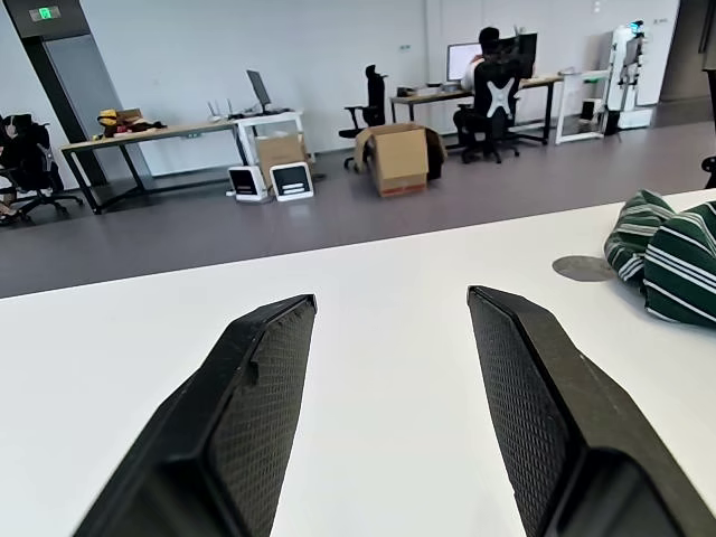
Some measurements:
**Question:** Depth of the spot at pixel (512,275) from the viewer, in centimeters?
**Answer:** 38.8

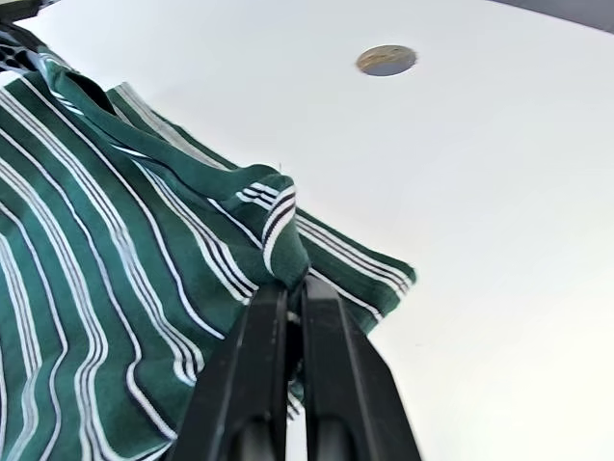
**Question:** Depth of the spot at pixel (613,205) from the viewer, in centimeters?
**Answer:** 17.8

